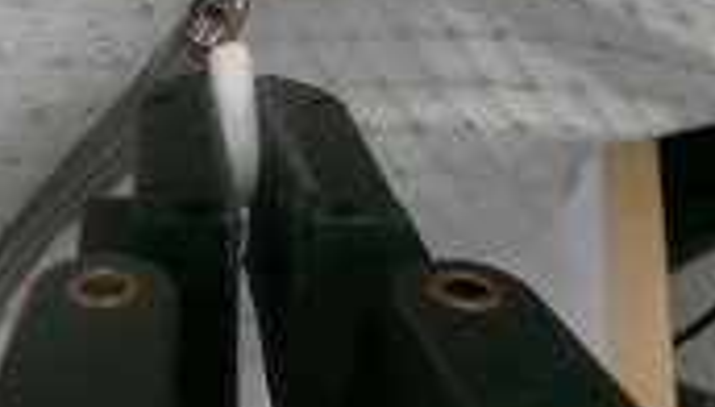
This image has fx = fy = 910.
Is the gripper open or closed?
Nearly closed, pinching something
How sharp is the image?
The image is rather blurry and low in detail.
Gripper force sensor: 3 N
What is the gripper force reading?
3 N
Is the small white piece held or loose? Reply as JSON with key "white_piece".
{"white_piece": "held"}
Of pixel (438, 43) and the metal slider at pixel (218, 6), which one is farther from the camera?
pixel (438, 43)
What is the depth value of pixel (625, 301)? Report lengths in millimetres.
199 millimeters
